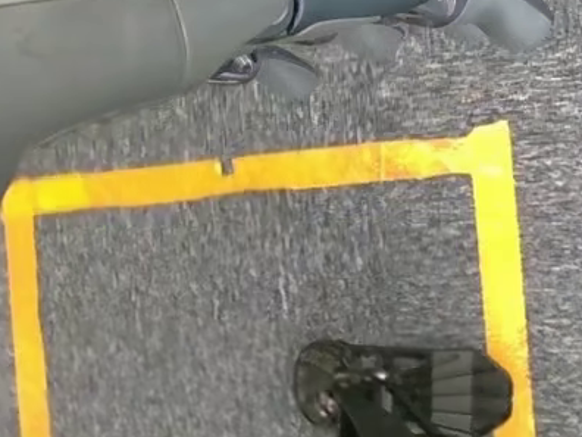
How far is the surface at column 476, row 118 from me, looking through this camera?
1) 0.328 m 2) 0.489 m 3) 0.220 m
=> 2) 0.489 m
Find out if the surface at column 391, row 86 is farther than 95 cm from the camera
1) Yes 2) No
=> 2) No
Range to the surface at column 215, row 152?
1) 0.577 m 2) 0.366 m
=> 1) 0.577 m
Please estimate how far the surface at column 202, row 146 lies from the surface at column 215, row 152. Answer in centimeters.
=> 1.4 cm
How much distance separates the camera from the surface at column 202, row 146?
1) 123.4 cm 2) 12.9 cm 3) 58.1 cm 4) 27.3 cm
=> 3) 58.1 cm
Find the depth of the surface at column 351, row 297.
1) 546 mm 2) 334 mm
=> 1) 546 mm
